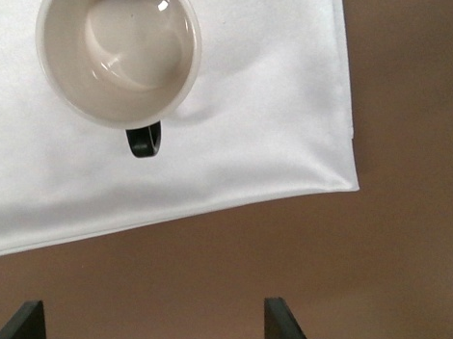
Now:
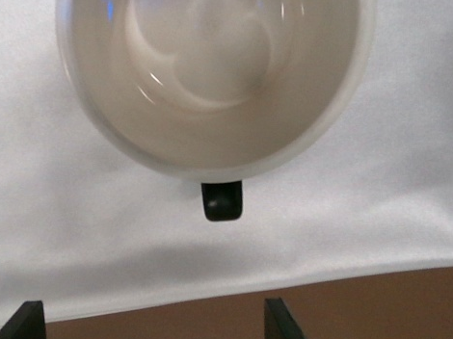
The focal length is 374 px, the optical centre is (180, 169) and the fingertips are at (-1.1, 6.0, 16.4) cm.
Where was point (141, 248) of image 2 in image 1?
[106, 188]
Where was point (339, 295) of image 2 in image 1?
[245, 218]
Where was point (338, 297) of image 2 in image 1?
[244, 219]
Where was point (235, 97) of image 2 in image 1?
[160, 81]
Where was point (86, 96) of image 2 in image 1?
[59, 83]
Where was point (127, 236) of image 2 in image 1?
[96, 180]
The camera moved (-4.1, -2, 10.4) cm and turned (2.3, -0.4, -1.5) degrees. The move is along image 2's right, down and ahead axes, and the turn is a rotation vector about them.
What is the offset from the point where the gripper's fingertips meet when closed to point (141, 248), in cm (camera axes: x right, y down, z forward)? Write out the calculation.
In image 1: (106, 188)
Lens distortion: small
Corrected for the turn = (106, 188) rotated by (-2.3, 0.4, 1.5) degrees = (108, 201)
Shift in y = 201 - 248 = -47 px
Pixels from centre = 201 - 169 = 32 px
Depth = (focal length * move down - pixels from centre * move ahead) / shift = (374 * (-2) - 32 * 10.4) / (-47) = (-748 - 332.8) / (-47) = -1080.8 / (-47) = 23.0 cm
Right of the camera = (x - centre x) * depth / focal length = (141 - 180) * 23.0 / 374 = -2.4 cm
Down from the camera = (y - centre y) * depth / focal length = (248 - 169) * 23.0 / 374 = 4.9 cm
Offset = (right, down, depth) - fingertips = (-2.4, 4.9, 23.0) - (-1.1, 6.0, 16.4) = (-1.3, -1.1, 6.6) cm
Between the fingers? no
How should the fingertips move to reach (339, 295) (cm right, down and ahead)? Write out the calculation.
In image 1: (245, 218)
Lens distortion: small
Corrected for the turn = (245, 218) rotated by (-2.3, 0.4, 1.5) degrees = (247, 235)
Shift in x = 247 - 339 = -92 px
Pixels from centre = 247 - 180 = 67 px
Depth = (focal length * move right - pixels from centre * move ahead) / shift = (374 * (-4.1) - 67 * 10.4) / (-92) = (-1533.4 - 696.8) / (-92) = -2230.2 / (-92) = 24.2 cm
Right of the camera = (x - centre x) * depth / focal length = (339 - 180) * 24.2 / 374 = 10.3 cm
Down from the camera = (y - centre y) * depth / focal length = (295 - 169) * 24.2 / 374 = 8.2 cm
Offset = (right, down, depth) - fingertips = (10.3, 8.2, 24.2) - (-1.1, 6.0, 16.4) = (11.4, 2.2, 7.8) cm
Between the fingers? no
